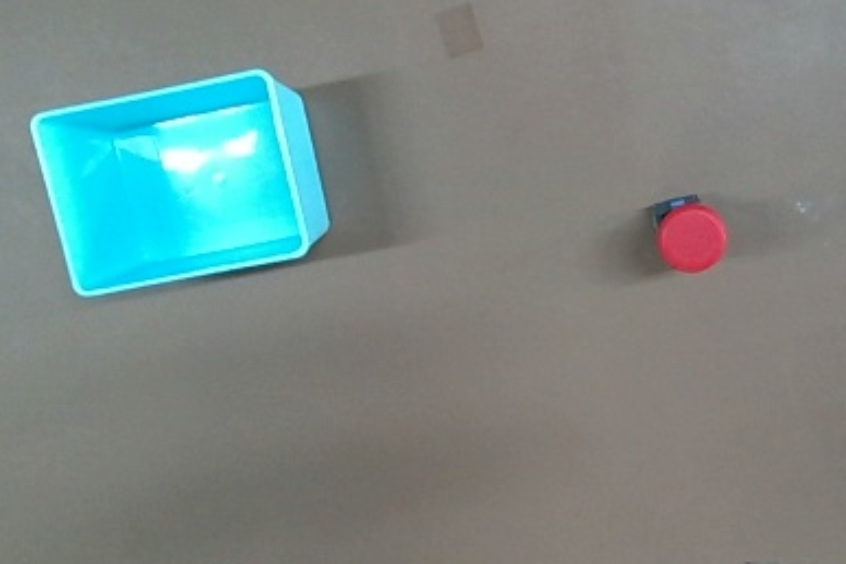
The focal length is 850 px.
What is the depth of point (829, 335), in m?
0.56
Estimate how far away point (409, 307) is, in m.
0.56
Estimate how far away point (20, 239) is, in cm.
56.5
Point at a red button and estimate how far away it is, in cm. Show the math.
Pixel: (691, 235)
Opposite edges: (692, 204), (692, 272)
Span in the image = 272 - 204 = 68 px
Actual span ≈ 3.8 cm
Distance from the camera = focal length · actual span / span in the image = 850 · 3.8 / 68 = 47.5 cm
